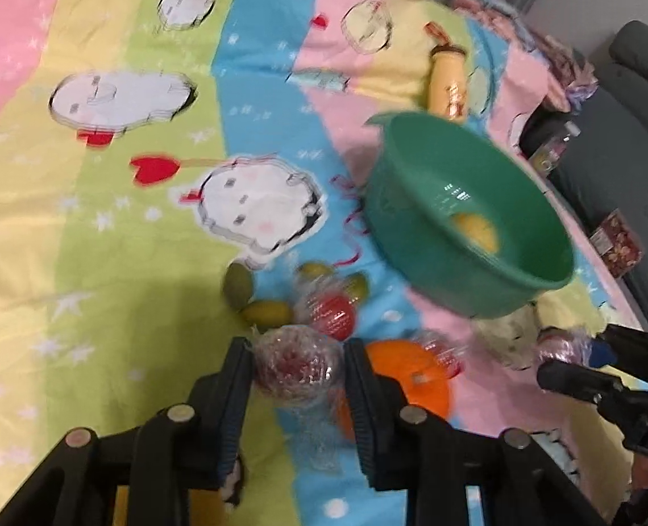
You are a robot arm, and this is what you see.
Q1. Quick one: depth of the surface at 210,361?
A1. Roughly 17.4 cm

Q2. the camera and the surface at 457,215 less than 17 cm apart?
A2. No

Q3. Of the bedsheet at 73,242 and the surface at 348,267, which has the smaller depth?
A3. The bedsheet at 73,242

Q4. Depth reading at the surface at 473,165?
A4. Roughly 34.6 cm

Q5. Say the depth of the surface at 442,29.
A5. Roughly 50.6 cm

